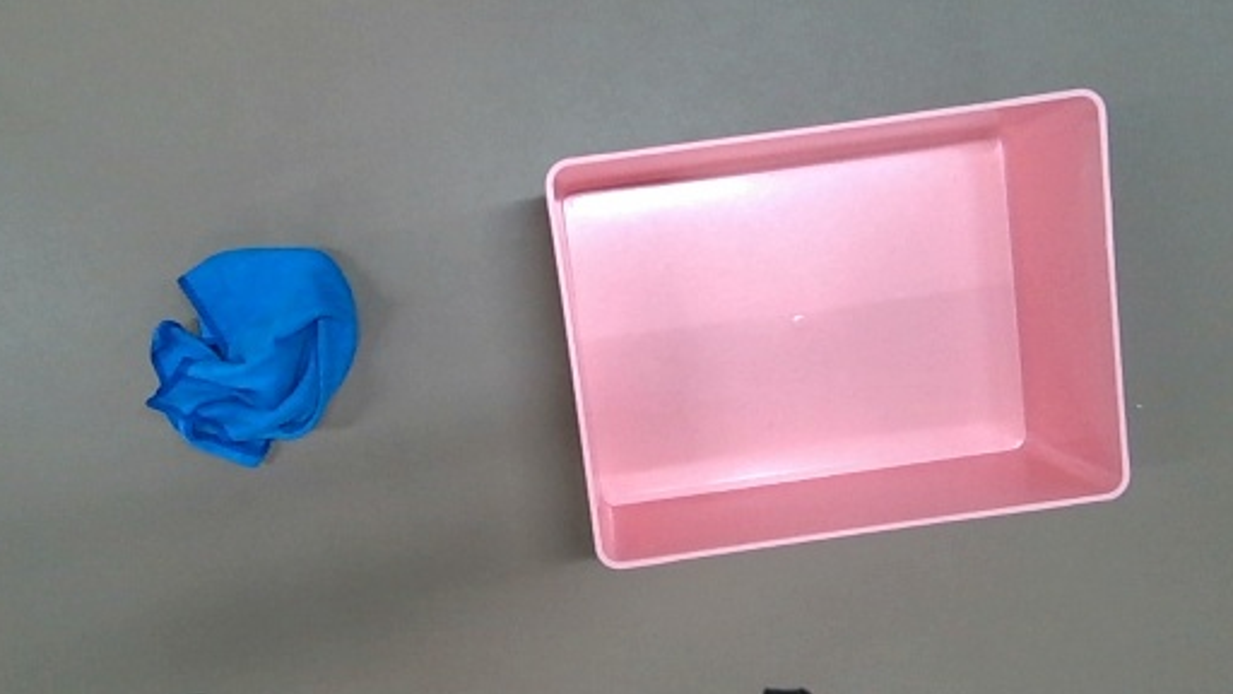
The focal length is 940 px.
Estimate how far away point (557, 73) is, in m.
0.610
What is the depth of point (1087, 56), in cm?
60.9
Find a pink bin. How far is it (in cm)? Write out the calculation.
Position in the image: (841, 328)
Edges: (575, 366), (1114, 293)
Span in pixels = √((1114 − 575)² + (366 − 293)²) = 544 px
Real span ≈ 32.9 cm
Depth = focal length × real span ÷ span in pixels = 940 × 32.9 ÷ 544 = 56.8 cm
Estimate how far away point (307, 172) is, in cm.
62.0
